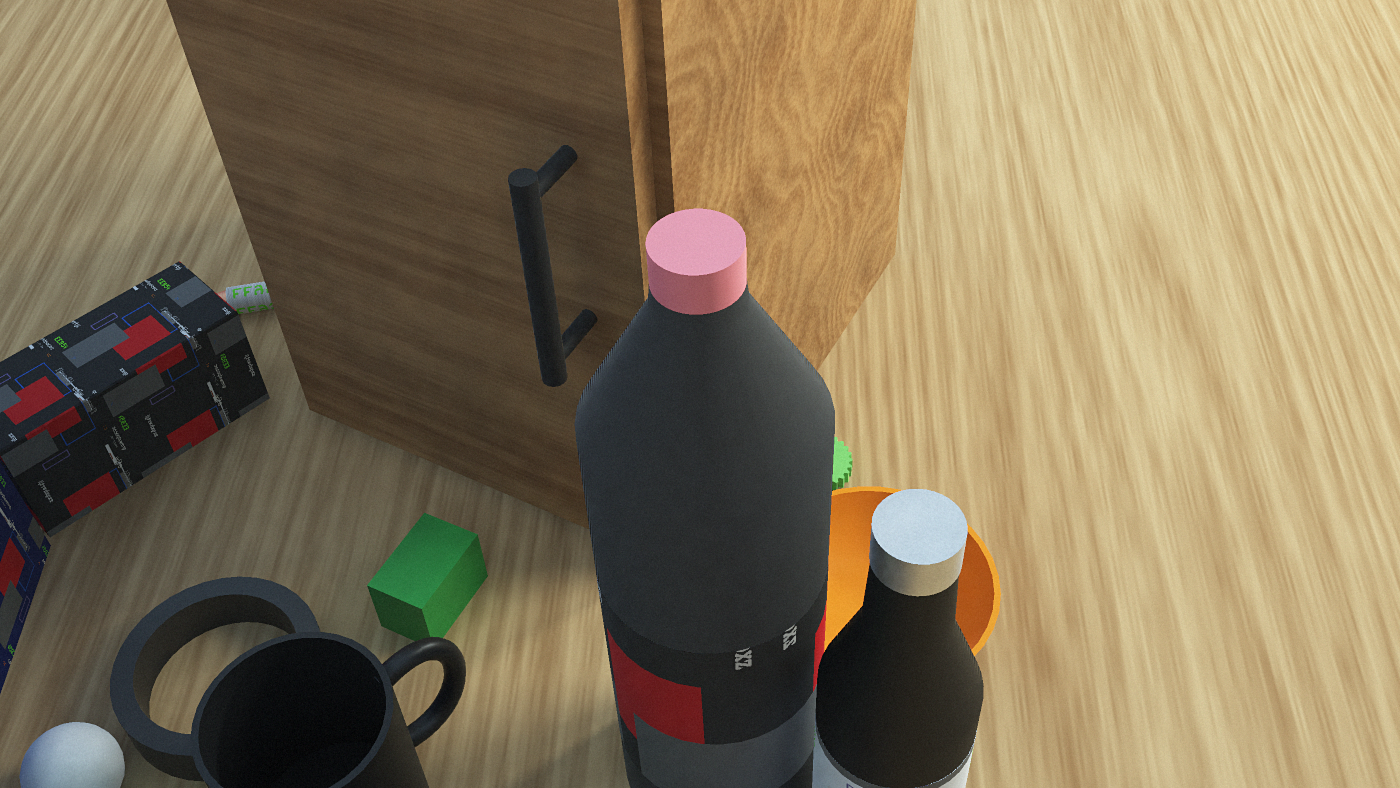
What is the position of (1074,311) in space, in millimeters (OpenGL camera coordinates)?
(219, 48, -845)

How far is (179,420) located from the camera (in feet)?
2.559

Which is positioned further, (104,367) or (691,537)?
(104,367)

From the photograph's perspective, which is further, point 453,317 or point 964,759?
point 453,317

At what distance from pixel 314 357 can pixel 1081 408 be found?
41.6cm

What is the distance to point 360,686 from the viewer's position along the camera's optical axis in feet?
2.048

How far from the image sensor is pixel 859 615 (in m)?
0.499

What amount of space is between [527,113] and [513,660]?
10.93 inches

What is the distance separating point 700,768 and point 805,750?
5.1 cm

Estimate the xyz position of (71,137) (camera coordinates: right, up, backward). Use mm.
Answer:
(-433, 177, -996)

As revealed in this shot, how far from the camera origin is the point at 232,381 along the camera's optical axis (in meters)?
0.793

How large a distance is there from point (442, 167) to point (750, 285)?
15.7 cm

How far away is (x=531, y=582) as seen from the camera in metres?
0.728

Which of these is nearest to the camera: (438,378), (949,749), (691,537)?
(691,537)

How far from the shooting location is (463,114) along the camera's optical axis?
22.52 inches

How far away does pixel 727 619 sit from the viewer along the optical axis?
0.500 metres

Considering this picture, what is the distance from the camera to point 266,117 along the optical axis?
64.0cm

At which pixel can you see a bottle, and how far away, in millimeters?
(709, 521), 458 millimeters
